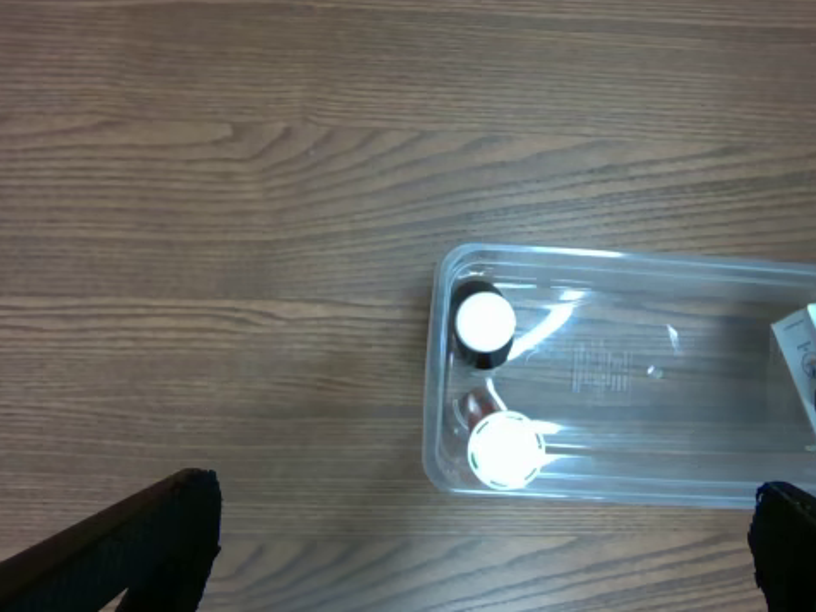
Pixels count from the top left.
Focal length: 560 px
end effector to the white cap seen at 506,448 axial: 12.0 centimeters
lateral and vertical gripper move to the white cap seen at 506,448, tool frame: right 1.0 centimeters / down 9.0 centimeters
